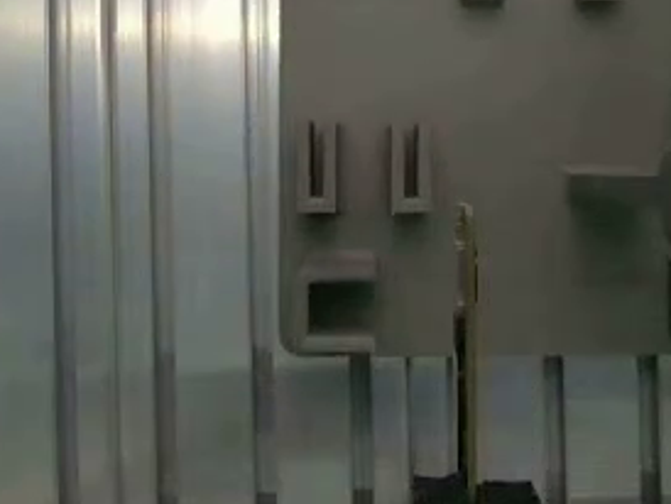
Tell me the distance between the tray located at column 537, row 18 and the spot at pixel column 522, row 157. I'd say 5.7 cm.
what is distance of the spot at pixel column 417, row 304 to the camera 39.6 cm, roughly.
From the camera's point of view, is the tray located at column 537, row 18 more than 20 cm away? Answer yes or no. yes
